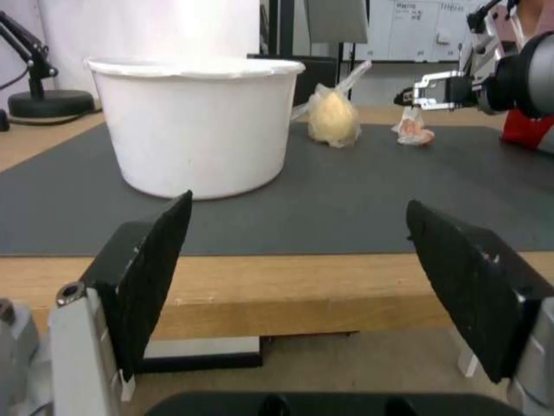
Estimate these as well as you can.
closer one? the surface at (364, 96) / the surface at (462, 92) surface at (462, 92)
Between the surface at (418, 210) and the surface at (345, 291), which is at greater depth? surface at (345, 291)
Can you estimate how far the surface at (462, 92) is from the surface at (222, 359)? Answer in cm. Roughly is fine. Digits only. 102
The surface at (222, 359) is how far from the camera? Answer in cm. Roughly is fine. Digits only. 110
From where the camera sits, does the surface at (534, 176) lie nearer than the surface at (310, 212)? No.
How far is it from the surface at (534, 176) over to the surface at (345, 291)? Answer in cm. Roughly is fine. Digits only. 33
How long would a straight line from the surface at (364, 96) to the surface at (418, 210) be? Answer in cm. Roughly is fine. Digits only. 319
